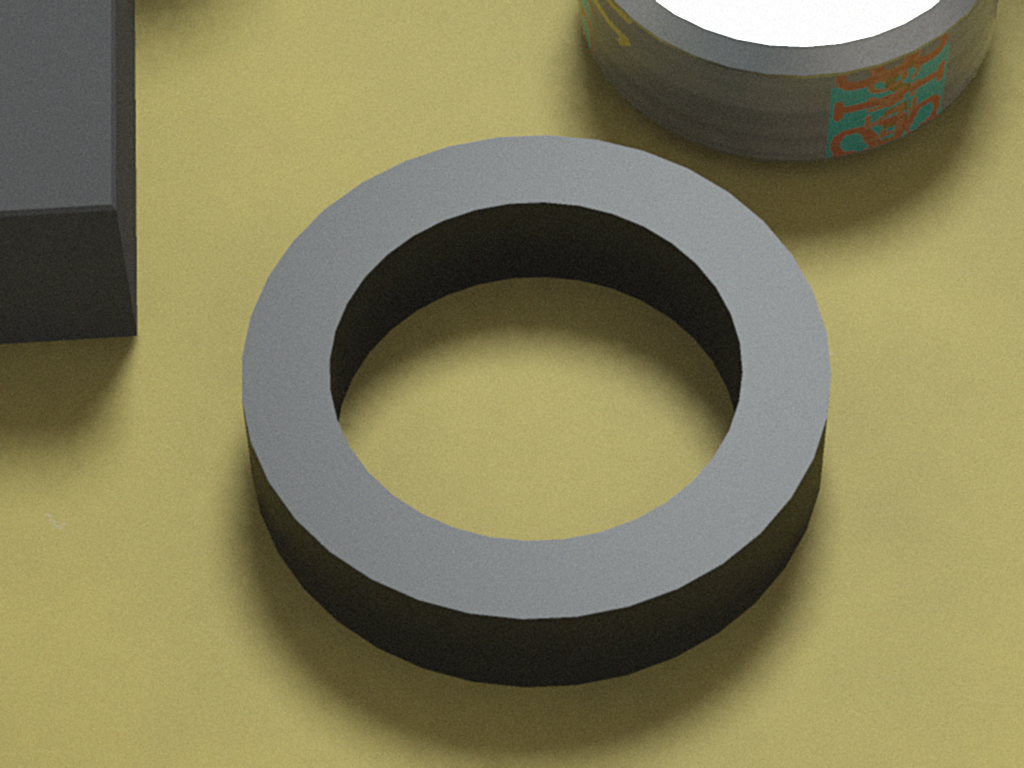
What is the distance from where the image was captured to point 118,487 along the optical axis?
0.69 metres

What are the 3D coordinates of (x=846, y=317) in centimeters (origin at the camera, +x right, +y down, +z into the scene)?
(6.5, -1.3, 71.3)

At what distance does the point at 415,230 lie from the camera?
0.70m

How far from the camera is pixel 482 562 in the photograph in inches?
25.75

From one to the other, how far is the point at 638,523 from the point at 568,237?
0.241ft

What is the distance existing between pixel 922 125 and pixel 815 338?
0.240 feet

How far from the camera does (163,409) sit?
703mm

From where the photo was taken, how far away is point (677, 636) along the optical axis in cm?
66.4

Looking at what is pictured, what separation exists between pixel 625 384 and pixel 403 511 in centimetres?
6.5

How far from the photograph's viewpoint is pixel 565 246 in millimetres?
710

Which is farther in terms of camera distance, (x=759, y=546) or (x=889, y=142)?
(x=889, y=142)

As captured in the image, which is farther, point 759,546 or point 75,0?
point 75,0

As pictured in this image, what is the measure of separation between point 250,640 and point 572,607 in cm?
6.4

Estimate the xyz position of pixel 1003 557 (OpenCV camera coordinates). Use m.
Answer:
(0.091, 0.032, 0.681)

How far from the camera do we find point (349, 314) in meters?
0.69

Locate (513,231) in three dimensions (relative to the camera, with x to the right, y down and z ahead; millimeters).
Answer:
(0, -29, 707)

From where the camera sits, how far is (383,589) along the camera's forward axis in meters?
0.65

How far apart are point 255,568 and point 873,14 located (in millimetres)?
160

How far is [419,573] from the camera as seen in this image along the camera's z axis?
2.142 ft
